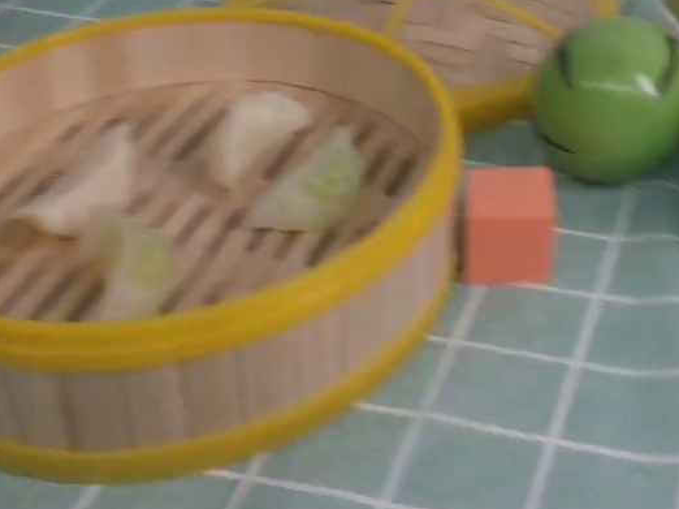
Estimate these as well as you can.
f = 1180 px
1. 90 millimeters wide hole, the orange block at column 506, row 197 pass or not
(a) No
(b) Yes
b
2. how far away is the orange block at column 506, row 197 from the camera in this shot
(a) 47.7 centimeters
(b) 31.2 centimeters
a
